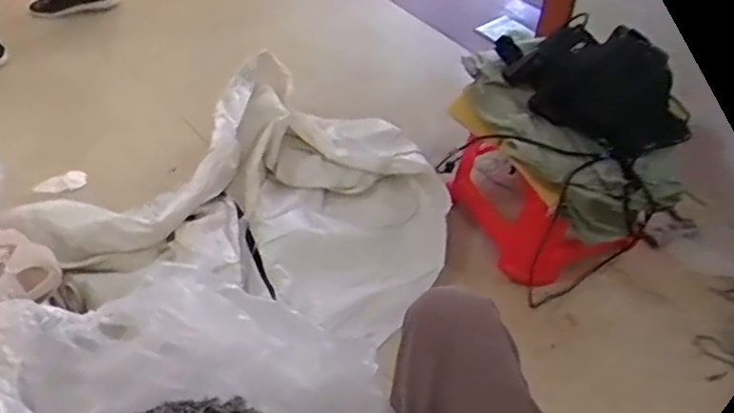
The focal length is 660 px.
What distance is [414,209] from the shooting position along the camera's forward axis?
1.376 metres

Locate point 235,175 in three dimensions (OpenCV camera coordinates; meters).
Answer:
(-0.265, -0.062, 1.330)

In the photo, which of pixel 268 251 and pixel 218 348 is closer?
pixel 218 348

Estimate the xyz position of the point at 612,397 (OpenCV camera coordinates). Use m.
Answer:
(0.438, 0.339, 1.178)

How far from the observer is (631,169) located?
1123 mm

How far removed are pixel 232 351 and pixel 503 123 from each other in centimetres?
65.8

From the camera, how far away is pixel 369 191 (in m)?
1.396

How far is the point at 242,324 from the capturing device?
2.417 feet

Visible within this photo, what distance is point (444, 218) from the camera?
1354 mm

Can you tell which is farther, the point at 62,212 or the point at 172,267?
the point at 62,212

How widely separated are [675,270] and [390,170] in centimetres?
62.0

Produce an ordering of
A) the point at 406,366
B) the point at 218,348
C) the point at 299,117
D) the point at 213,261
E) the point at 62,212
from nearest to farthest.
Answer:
the point at 406,366 → the point at 218,348 → the point at 62,212 → the point at 213,261 → the point at 299,117

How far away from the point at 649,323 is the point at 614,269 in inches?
4.89

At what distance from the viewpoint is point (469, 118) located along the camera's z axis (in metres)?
1.199

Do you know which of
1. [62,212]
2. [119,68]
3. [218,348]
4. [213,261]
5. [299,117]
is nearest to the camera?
[218,348]

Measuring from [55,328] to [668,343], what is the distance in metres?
1.026

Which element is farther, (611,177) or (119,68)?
(119,68)

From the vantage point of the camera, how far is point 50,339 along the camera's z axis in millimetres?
730

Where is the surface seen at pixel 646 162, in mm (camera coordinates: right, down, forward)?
(481, -76, 1141)

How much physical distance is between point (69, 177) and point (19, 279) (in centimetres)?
55.1

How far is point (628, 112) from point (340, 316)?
25.09 inches

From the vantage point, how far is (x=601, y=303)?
1.233 metres

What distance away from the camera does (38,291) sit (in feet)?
2.865
